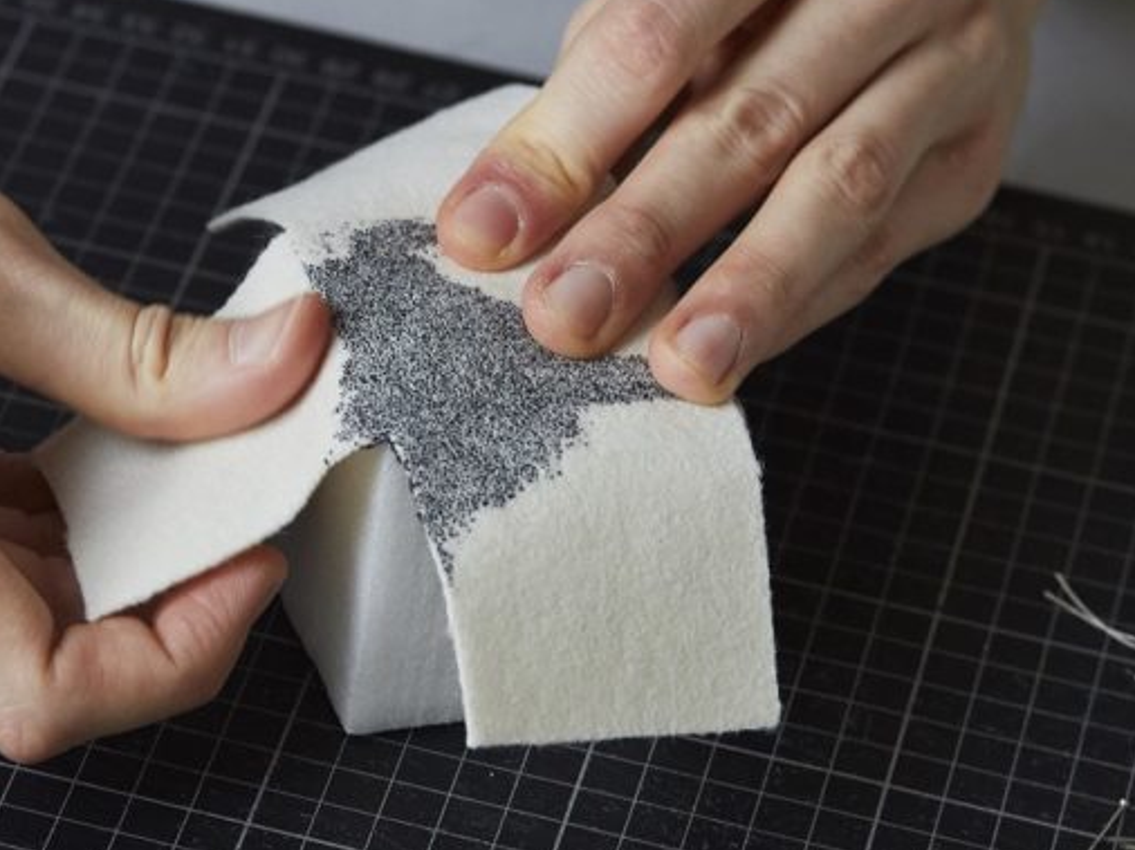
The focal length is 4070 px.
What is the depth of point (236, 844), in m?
0.686
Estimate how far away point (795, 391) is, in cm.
77.9
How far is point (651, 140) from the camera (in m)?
0.734
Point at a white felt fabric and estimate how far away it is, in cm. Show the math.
Position in the image: (519, 577)
Opposite edges: (68, 429), (774, 664)
Span in pixels = sqrt((774 - 68)^2 + (664 - 429)^2) = 744 px
Real span: about 12.5 cm
Depth = focal length * real span / span in pixels = 4070 * 12.5 / 744 = 68.4 cm
